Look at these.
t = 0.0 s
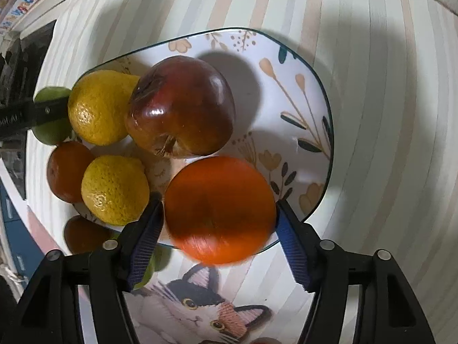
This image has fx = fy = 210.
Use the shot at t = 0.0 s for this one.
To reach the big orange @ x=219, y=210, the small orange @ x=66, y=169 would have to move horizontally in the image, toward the right.
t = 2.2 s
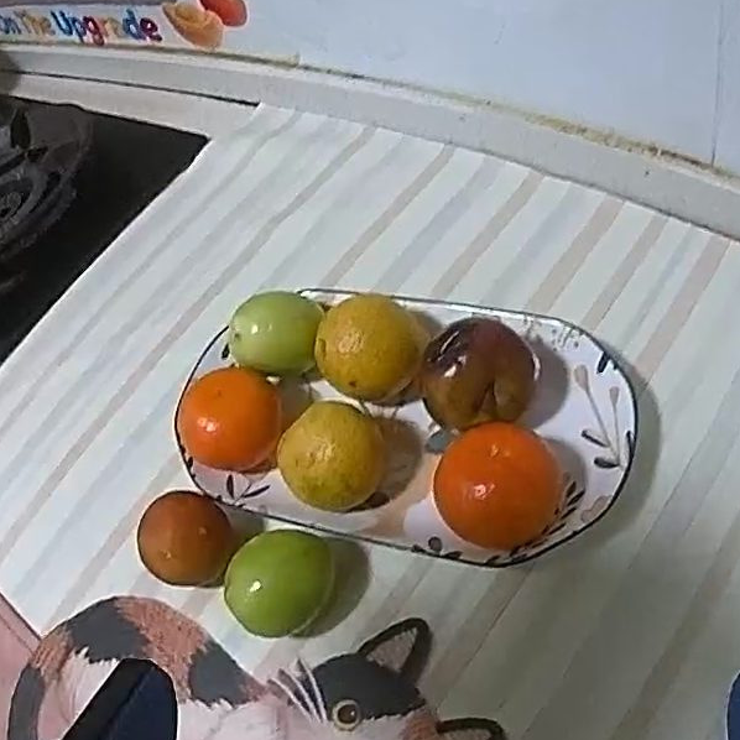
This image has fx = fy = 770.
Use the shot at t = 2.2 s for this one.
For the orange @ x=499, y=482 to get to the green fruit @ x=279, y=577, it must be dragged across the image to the left.
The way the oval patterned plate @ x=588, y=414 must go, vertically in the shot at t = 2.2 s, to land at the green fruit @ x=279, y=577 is down.
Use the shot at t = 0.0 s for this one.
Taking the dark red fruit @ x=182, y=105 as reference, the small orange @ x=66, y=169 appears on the left side in the photo.
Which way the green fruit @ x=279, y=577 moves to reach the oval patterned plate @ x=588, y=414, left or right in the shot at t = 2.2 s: right.
